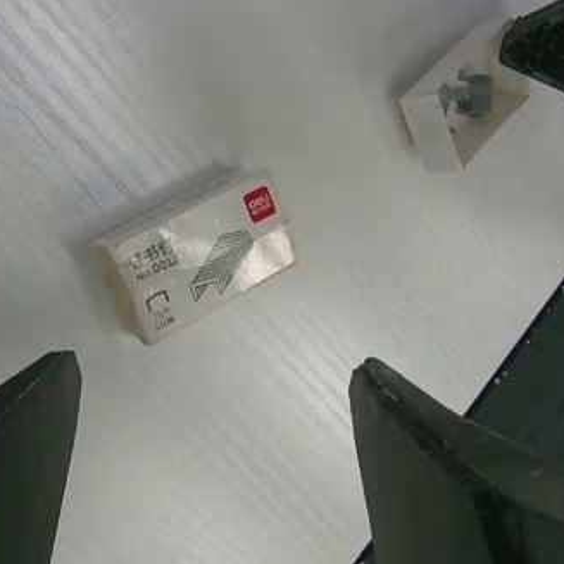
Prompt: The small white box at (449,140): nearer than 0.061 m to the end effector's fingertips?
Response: No.

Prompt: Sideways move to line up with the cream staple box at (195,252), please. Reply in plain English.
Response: Lining my fingers up with the cream staple box at (195,252) takes a sideways move of 0.004 m left.

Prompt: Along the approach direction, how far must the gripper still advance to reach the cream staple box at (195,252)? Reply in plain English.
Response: Along where the gripper points, the separation between its tips and the cream staple box at (195,252) is 0.043 m.

